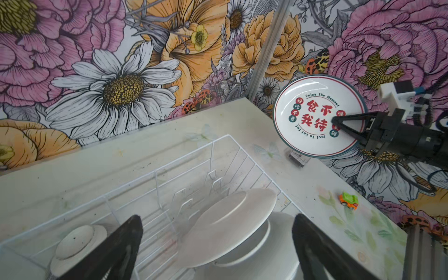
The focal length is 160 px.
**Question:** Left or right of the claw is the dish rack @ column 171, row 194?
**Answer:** left

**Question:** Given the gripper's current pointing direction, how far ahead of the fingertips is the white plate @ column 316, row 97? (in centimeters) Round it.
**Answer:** 34 cm

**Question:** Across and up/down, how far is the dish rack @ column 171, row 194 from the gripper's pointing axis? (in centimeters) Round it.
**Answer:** left by 11 cm / down by 21 cm

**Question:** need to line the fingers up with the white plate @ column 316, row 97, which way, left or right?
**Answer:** right

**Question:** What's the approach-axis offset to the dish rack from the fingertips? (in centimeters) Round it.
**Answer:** 23 cm

